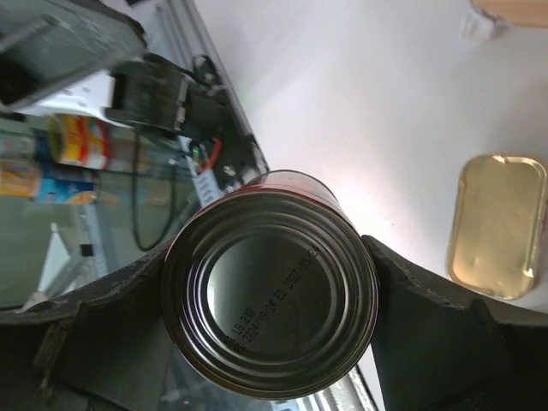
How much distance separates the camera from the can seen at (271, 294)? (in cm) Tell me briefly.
Around 11.1 cm.

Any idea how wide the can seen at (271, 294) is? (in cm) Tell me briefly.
My estimate is 7.2 cm.

